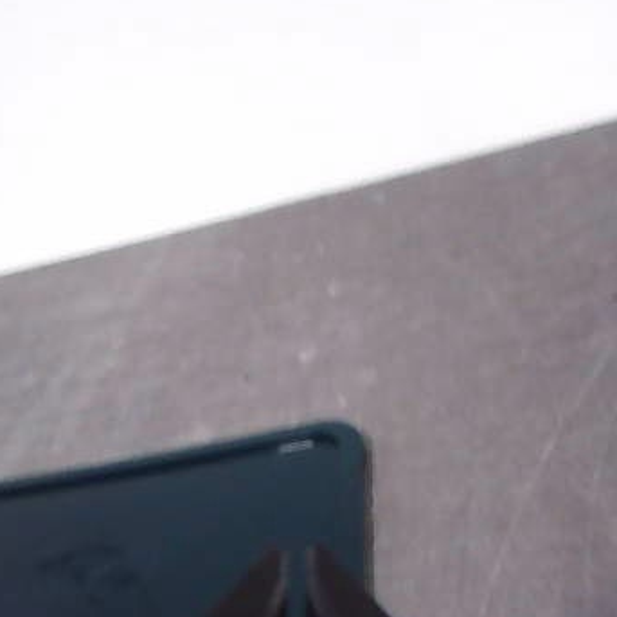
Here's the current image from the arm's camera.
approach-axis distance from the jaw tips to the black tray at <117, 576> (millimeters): 226
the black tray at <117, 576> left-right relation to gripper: left
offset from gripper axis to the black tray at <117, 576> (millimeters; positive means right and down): (-84, 160)
